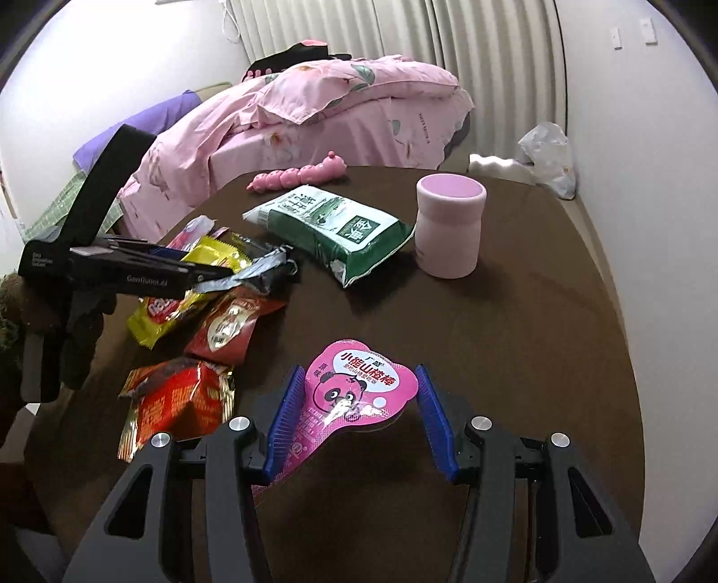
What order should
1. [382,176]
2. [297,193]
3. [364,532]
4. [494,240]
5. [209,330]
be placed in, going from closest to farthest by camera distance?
1. [364,532]
2. [209,330]
3. [494,240]
4. [297,193]
5. [382,176]

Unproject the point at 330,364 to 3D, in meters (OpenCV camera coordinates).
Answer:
(-0.013, 0.029, 0.125)

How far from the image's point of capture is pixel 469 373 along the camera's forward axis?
0.480ft

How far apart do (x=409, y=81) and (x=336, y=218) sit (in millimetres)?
488

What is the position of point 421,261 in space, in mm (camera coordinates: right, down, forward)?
(47, -31, 207)

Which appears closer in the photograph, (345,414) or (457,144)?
(345,414)

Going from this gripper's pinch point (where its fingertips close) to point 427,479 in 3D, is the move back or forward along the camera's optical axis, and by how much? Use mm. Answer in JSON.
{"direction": "back", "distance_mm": 20}

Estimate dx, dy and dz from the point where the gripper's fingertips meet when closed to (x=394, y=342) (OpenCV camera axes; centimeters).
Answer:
(2.1, -1.1, 3.8)

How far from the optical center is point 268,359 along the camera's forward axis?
166mm

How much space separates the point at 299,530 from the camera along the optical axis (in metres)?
0.10

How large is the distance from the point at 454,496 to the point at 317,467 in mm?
68

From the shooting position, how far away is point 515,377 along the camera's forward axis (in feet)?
0.46

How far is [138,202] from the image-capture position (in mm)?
939

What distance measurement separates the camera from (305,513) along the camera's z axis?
102 mm

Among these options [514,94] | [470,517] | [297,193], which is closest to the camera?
[470,517]

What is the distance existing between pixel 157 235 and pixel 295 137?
1.05 m

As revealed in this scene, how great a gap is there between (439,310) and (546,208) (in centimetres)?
23.0

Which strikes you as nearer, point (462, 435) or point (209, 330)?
point (462, 435)

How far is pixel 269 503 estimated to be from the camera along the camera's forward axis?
0.346 ft

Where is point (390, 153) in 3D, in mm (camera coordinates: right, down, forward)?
(59, -276, 464)

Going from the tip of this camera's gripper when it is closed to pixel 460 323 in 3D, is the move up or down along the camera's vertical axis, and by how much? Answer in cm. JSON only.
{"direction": "up", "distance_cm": 2.3}

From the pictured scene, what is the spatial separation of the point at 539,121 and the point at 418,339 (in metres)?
2.12

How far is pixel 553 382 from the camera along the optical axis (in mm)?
131

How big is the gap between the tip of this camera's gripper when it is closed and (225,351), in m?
0.08

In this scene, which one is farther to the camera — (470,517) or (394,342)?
(394,342)

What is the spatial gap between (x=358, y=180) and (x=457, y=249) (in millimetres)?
219

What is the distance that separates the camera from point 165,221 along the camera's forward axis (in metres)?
0.90
